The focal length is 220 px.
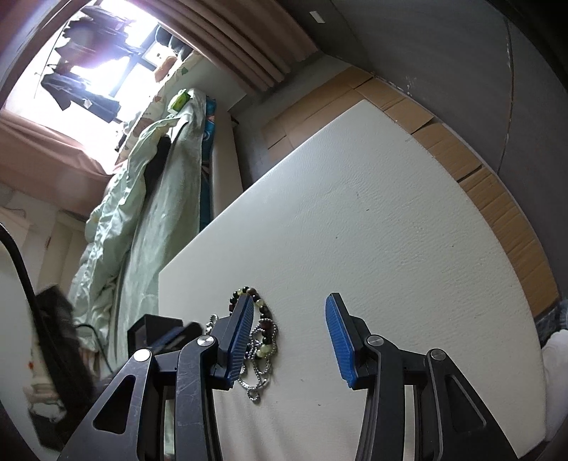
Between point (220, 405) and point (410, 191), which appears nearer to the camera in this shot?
point (410, 191)

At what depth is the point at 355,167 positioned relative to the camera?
17.5 centimetres

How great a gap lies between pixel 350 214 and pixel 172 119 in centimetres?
79.9

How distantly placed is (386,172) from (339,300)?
11.1 centimetres

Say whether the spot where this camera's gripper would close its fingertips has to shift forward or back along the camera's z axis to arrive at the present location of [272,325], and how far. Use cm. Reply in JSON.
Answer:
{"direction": "forward", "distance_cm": 5.1}

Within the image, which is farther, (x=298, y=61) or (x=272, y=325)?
(x=298, y=61)

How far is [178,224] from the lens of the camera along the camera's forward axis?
1.576 feet

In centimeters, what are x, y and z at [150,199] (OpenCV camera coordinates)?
(-44.8, -14.8, 60.7)

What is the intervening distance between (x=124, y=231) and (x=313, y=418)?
2.485 feet

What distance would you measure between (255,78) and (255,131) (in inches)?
15.85

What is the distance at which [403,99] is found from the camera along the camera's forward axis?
0.632 m

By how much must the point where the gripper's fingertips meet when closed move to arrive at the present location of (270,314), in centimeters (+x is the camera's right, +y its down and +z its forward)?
(-1.6, 2.5, 5.8)

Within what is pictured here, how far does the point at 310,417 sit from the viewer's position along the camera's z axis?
0.429 ft

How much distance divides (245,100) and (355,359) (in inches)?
67.90

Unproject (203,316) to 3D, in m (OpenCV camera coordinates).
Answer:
(-0.103, 0.088, 0.246)

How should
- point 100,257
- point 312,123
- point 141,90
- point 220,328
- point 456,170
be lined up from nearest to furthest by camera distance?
point 220,328 → point 456,170 → point 100,257 → point 312,123 → point 141,90

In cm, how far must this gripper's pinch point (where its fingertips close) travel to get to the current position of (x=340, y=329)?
4.9

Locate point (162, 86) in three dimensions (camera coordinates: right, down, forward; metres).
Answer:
(-0.876, -1.111, 1.048)

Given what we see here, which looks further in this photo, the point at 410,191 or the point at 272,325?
the point at 272,325

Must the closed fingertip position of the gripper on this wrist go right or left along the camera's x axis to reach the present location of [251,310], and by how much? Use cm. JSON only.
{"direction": "left", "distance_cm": 2.0}

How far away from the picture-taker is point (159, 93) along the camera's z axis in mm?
1083

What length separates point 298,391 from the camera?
0.478 feet

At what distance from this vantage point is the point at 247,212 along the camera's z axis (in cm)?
25.0

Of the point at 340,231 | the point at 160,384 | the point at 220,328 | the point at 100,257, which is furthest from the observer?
the point at 100,257

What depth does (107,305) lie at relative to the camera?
0.667m

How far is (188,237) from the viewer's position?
0.494m

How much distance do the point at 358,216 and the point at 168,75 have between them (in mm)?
2188
